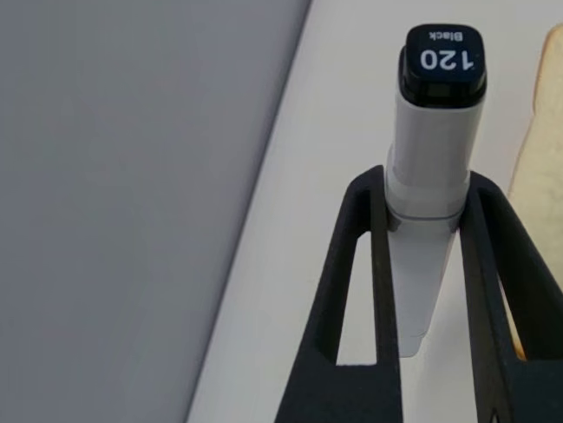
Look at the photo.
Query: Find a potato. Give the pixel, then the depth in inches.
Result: No potato in view, so I can't say.
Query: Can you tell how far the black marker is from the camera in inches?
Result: Approximately 3.7 inches.
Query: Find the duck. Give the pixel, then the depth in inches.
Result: I can't tell, because I don't see any duck.
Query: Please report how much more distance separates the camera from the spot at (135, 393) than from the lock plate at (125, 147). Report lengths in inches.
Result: I'd need a view that shows the lock plate, and this one doesn't.
